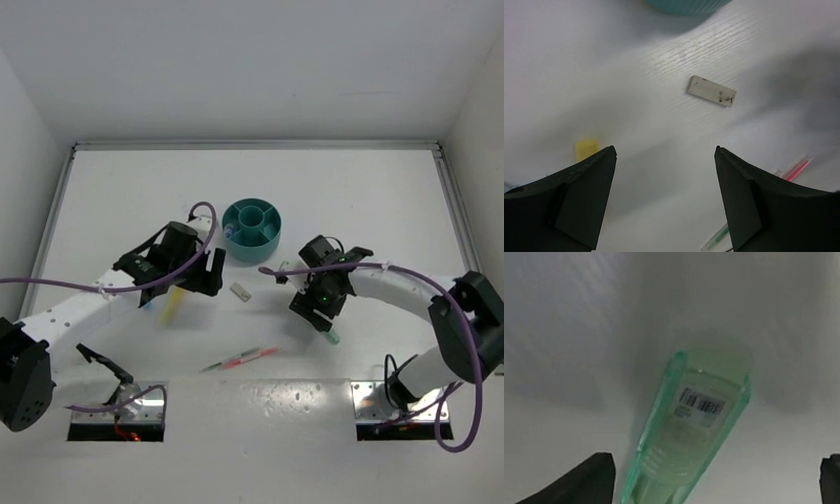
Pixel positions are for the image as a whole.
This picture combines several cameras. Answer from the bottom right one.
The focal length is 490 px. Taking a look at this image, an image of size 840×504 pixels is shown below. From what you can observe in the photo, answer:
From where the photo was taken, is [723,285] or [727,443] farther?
[727,443]

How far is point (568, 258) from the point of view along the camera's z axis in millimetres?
139

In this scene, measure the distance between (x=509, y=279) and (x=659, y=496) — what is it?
89mm

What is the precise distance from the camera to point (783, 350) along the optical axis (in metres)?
0.147

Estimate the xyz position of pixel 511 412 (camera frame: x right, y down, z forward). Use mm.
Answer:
(-54, 12, 173)

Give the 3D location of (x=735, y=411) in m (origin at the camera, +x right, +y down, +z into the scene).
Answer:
(0.020, 0.011, 0.153)

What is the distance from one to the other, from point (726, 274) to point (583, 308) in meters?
0.043

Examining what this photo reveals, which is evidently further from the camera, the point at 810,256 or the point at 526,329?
the point at 526,329

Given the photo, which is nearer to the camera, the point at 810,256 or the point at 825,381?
the point at 810,256

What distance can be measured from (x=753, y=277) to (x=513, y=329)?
74 millimetres

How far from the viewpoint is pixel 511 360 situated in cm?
16.1

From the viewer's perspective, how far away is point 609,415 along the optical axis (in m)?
0.169

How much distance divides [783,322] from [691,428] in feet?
0.147

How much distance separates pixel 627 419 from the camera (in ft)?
0.555

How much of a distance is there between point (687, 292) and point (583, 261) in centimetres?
3.0

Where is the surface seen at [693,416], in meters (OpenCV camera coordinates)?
(0.007, 0.012, 0.155)

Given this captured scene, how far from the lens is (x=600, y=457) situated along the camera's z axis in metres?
0.140

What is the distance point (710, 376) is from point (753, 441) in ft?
0.114

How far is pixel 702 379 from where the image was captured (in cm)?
14.9

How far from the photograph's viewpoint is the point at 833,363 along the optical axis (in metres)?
0.148

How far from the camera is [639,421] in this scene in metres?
0.169
